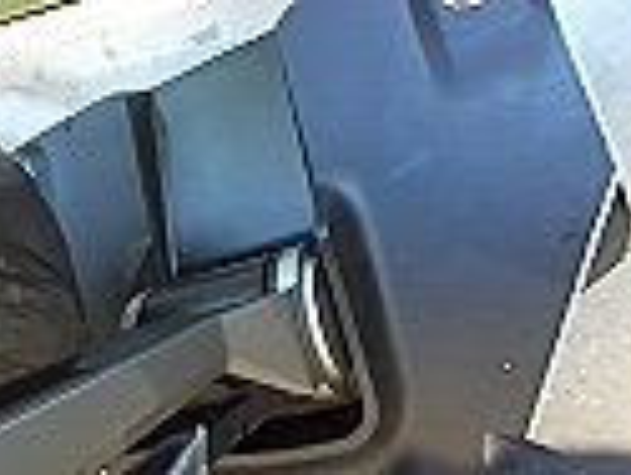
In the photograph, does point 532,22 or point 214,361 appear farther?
point 532,22

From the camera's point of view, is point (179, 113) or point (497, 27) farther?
point (179, 113)

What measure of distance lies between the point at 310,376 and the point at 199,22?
0.664 meters

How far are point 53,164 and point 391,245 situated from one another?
441 mm

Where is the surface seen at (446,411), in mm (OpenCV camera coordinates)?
(107, 144, 385)

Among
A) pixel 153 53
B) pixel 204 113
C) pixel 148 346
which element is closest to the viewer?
pixel 148 346

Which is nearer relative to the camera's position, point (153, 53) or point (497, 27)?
point (497, 27)

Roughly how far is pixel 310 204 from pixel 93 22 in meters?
0.651

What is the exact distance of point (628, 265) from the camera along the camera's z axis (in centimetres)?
62.7

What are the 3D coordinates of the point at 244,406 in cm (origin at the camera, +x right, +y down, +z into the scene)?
(-4.6, 11.1, 29.6)

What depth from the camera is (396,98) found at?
42.8 centimetres

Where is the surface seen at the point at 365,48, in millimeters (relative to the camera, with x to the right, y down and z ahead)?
(48, -182, 441)

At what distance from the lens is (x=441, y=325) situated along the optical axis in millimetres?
393

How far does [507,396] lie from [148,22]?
797mm

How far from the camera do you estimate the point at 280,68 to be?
1.622ft

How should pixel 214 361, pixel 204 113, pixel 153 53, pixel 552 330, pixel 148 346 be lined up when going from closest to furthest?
1. pixel 148 346
2. pixel 214 361
3. pixel 552 330
4. pixel 204 113
5. pixel 153 53

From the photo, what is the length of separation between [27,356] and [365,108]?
342 mm

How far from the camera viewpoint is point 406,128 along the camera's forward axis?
1.385 feet

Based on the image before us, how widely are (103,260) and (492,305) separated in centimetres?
40.9

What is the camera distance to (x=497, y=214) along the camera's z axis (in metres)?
0.393

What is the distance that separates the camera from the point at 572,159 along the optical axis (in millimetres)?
377

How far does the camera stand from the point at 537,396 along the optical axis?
37.1 centimetres

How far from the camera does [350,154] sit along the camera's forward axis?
436 millimetres
